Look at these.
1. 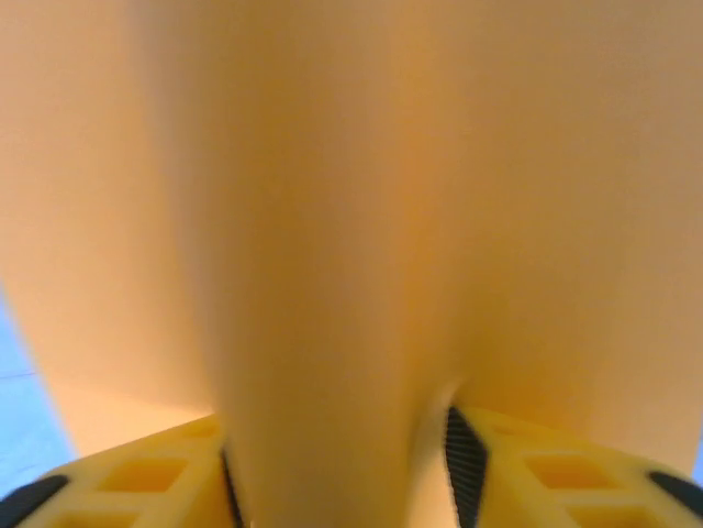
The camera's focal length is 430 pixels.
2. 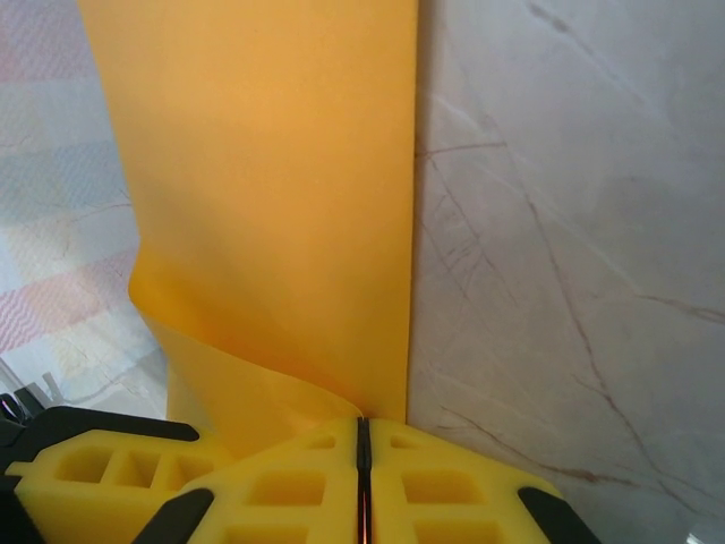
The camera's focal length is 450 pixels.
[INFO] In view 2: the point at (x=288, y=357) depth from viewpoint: 9.9 centimeters.
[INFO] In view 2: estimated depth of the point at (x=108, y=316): 18.3 centimeters.
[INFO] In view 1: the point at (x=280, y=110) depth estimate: 6.5 centimeters.
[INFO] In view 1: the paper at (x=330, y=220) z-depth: 7.1 centimeters.
